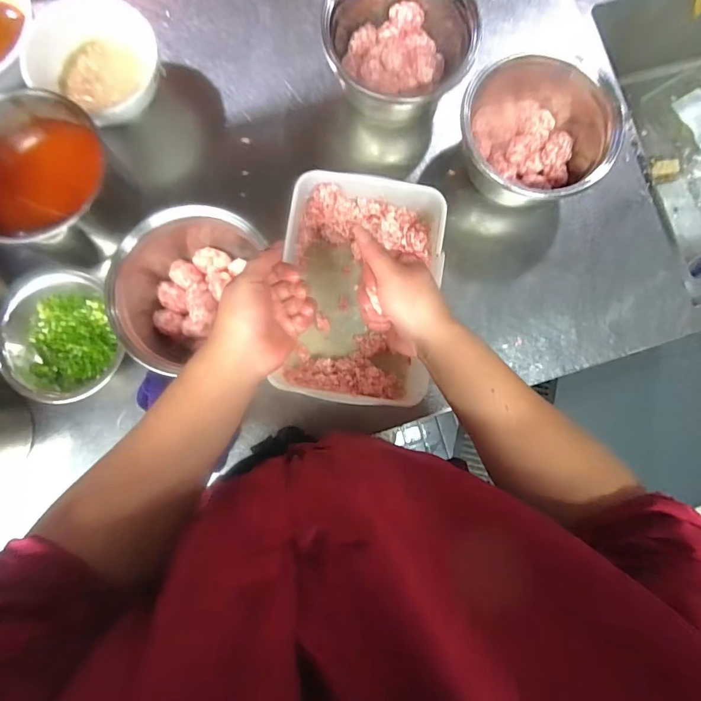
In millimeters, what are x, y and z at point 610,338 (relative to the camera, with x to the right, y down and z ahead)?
(391, -18, 639)

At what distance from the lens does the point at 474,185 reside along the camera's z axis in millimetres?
663

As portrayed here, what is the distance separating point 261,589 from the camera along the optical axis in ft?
0.782

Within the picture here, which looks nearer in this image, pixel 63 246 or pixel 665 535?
pixel 665 535

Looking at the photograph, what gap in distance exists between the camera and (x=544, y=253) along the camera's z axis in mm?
640

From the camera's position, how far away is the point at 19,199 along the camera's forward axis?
1.904 feet

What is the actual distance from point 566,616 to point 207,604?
7.38 inches

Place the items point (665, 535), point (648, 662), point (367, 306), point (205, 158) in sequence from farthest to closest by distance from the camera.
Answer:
point (205, 158)
point (367, 306)
point (665, 535)
point (648, 662)

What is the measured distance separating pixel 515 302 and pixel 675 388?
48.56 inches

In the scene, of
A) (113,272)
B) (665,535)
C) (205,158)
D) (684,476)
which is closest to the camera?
(665,535)

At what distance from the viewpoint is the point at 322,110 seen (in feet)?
2.207

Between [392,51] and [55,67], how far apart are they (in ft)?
1.554

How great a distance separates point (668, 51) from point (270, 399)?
1.230m

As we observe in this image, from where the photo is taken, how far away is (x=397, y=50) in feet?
2.043

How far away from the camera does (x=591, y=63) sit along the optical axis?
0.696m

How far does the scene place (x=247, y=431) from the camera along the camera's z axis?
1.986 feet

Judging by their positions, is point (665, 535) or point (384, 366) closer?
point (665, 535)

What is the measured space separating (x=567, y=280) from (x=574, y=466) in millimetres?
390

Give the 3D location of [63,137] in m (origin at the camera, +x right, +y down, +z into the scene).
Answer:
(-0.401, -0.298, 0.594)

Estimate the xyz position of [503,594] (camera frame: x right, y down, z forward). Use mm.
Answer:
(83, 132, 230)

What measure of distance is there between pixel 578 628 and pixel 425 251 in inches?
18.04

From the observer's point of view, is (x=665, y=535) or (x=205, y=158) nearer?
(x=665, y=535)

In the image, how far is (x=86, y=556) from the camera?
28.2cm
